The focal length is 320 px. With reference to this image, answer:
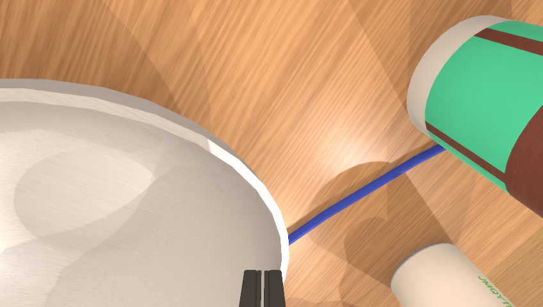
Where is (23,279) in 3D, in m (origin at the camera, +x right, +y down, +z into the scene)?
(-0.117, 0.060, 0.151)

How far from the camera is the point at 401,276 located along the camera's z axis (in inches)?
10.04

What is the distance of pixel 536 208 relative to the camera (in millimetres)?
121

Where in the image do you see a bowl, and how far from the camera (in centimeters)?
(124, 204), 15.3 centimeters

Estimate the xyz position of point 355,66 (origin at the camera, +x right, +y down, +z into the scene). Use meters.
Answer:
(0.040, -0.042, 0.153)

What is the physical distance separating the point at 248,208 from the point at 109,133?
2.58 inches

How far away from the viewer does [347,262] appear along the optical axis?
24.1 cm

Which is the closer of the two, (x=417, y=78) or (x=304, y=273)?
(x=417, y=78)

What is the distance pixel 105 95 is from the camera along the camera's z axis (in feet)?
0.26

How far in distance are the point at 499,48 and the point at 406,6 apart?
4.2cm

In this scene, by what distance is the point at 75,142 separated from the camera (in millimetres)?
130

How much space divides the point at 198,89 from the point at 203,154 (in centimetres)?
2.9

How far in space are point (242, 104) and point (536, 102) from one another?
0.11 m

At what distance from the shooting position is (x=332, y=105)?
0.530ft

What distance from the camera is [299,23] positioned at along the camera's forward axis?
135mm

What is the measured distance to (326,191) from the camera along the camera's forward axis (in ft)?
0.64

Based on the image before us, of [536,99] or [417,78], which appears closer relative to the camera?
[536,99]
